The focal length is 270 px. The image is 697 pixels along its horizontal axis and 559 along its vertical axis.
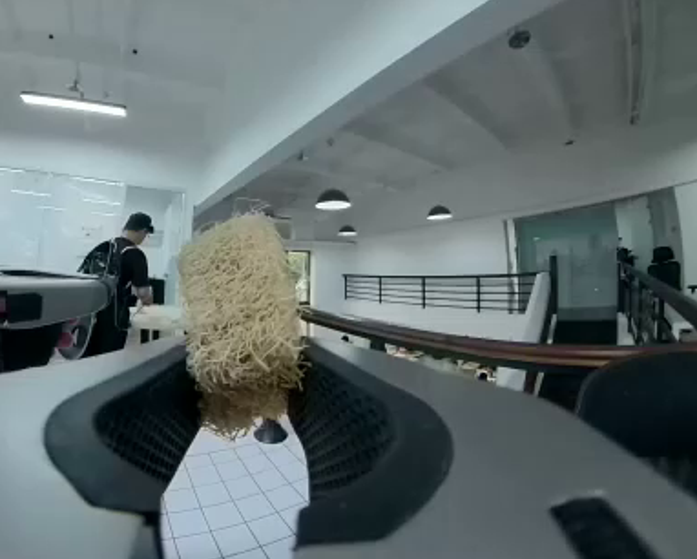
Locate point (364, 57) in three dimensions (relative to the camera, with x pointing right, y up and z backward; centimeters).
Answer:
(15.6, 110.9, -116.1)

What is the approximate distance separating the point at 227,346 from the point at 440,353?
111.2cm

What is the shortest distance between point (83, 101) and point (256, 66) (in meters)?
1.856

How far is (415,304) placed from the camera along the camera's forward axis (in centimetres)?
740.4

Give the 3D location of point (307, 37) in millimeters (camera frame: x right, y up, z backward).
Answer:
(-172, 1651, -1443)

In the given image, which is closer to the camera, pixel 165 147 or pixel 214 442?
pixel 214 442

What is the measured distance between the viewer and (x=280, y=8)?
1645 mm

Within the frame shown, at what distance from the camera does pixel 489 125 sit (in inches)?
166.81

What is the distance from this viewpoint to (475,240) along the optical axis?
20.697 feet

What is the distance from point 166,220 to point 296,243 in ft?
12.733

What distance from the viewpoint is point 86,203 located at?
2.525m

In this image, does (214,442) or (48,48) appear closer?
(214,442)

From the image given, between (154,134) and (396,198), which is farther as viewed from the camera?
(396,198)

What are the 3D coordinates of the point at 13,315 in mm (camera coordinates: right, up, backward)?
(-205, -42, -97)

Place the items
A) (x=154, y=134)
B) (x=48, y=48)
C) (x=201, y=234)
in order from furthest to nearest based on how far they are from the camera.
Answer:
(x=154, y=134), (x=48, y=48), (x=201, y=234)

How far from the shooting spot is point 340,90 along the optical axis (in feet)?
4.286

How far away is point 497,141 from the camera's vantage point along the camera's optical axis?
15.721 ft

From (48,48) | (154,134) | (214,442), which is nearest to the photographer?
(214,442)

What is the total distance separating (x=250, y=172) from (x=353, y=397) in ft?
8.692

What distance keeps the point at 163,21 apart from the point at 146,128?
1.797m

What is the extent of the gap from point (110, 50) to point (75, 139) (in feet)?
4.958

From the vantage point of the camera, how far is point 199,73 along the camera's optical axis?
2369 millimetres

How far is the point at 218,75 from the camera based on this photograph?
2493mm
